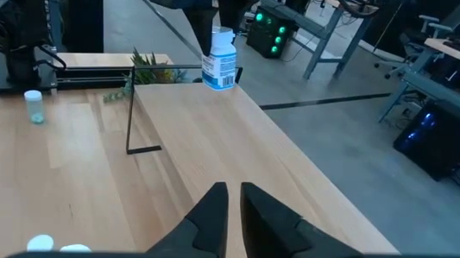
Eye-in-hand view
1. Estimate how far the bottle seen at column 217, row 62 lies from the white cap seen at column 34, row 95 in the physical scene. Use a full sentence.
The 3D distance between the white cap seen at column 34, row 95 and the bottle seen at column 217, row 62 comes to 13.8 inches.
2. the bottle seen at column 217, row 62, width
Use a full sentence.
The bottle seen at column 217, row 62 measures 1.9 inches across.
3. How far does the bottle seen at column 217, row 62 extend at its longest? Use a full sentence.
A ruler laid along the bottle seen at column 217, row 62 would read about 3.5 inches.
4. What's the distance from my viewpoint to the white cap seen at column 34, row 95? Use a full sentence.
The camera is separated from the white cap seen at column 34, row 95 by 20.0 inches.
